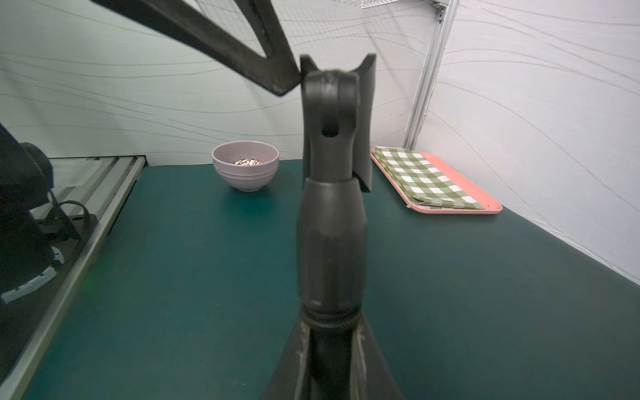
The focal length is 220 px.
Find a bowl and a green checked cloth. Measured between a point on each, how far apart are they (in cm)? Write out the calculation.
Bowl: pixel (247, 178), depth ≈ 39.4 cm
Green checked cloth: pixel (421, 179), depth ≈ 54.7 cm
Offset across the image ≈ 37.0 cm
Depth offset = 54.7 − 39.4 = 15.3 cm
Distance = √(offset across the image² + depth offset²) = √(37.0² + 15.3²) = 40.0 cm
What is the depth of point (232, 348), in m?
0.209
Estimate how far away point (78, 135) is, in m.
0.430
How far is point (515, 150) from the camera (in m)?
0.498
